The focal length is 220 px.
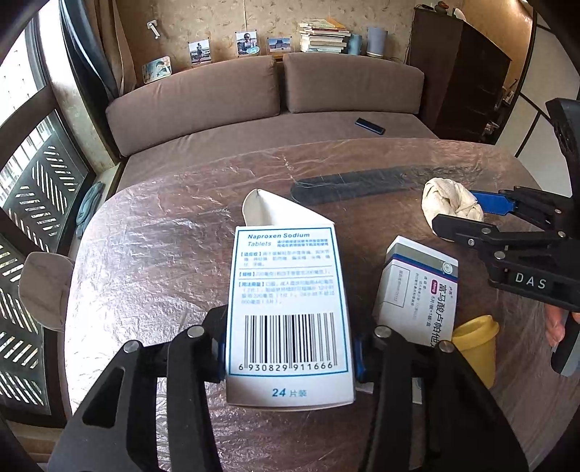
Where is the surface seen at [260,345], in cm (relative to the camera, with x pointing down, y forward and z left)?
(3.8, 7.2, 1.0)

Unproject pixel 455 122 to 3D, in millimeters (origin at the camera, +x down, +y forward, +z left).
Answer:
(-837, 1113, -1225)

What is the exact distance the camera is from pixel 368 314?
0.090m

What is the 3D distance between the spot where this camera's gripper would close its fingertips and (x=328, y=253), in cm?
5.0

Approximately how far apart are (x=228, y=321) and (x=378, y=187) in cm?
15.3

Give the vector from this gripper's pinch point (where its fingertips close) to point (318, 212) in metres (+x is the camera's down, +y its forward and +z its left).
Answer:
(-0.052, 0.025, -0.022)

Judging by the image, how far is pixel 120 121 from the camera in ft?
2.592

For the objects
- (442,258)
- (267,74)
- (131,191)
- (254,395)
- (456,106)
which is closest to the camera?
(254,395)

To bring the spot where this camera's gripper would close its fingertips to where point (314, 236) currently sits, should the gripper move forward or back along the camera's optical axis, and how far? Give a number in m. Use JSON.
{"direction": "back", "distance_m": 0.033}

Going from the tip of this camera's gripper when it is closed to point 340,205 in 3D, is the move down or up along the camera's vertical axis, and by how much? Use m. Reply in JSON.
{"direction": "up", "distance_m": 0.058}

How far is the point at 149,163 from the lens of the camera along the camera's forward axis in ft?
2.914

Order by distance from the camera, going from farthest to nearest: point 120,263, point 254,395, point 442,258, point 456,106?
point 456,106
point 120,263
point 442,258
point 254,395

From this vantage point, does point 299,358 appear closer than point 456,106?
Yes

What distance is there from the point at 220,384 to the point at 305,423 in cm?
4.9

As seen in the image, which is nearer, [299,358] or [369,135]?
[299,358]

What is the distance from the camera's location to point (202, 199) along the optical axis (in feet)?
0.544

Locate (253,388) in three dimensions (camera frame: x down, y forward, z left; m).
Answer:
(0.051, 0.062, 0.011)

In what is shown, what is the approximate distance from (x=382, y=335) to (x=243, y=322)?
53 mm

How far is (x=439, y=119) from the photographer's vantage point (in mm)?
1092

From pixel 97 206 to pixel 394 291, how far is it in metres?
1.207

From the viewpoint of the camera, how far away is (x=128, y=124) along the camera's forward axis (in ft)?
2.707

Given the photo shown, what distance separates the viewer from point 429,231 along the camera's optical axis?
0.479 feet

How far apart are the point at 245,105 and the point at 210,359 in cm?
115.0

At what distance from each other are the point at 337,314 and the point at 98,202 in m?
1.212

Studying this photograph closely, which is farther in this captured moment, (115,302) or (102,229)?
(102,229)

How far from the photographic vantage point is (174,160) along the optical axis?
34.60 inches

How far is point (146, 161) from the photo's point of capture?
899 millimetres
